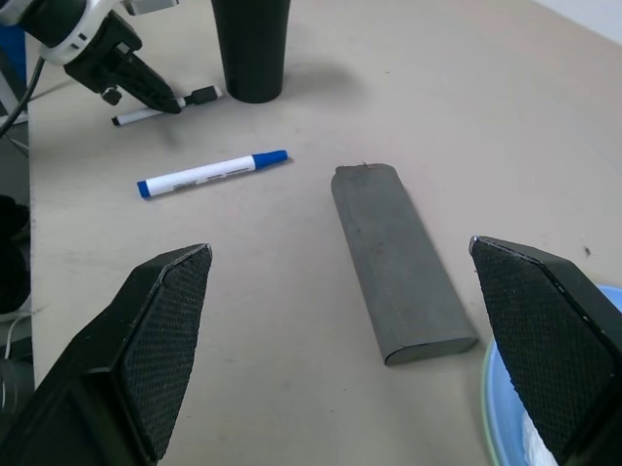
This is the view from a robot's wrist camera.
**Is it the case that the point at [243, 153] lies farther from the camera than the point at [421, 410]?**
Yes.

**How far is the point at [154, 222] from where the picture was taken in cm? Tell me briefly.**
29.8 cm from the camera.

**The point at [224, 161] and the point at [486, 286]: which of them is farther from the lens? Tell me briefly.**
The point at [224, 161], I'd say.

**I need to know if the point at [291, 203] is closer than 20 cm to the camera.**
No.

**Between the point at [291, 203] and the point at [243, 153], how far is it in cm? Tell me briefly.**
About 7.8 cm apart.

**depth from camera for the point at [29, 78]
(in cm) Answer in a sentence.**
The point at [29, 78] sits about 42.0 cm away.

